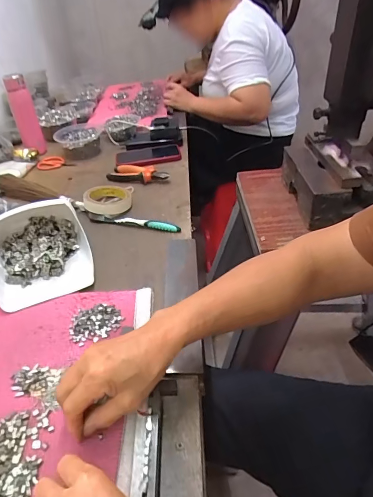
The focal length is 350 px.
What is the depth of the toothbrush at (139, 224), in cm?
66.9
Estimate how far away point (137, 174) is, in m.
0.817
